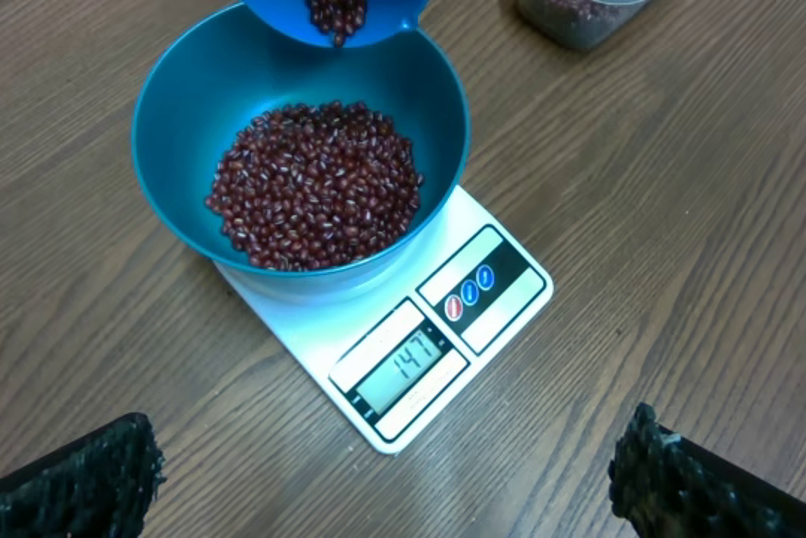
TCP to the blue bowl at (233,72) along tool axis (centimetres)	23.7
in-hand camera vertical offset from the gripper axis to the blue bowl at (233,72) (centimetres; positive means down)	-5.2
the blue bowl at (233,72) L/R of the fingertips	left
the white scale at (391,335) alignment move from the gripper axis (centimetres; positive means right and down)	(-0.2, +9.1)
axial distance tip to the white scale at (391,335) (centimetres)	17.4
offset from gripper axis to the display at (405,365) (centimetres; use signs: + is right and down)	(+0.6, +10.5)
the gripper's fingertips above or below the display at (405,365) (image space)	below
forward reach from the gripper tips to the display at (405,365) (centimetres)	16.3
